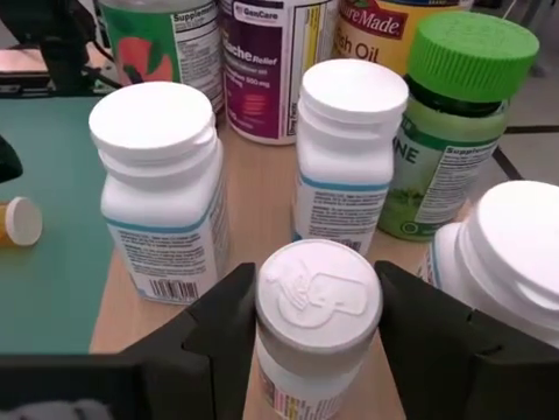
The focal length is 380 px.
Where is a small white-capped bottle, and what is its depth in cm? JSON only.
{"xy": [151, 121], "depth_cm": 12.1}
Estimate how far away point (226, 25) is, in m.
0.198
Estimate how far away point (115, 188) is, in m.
0.126
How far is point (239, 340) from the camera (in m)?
0.078
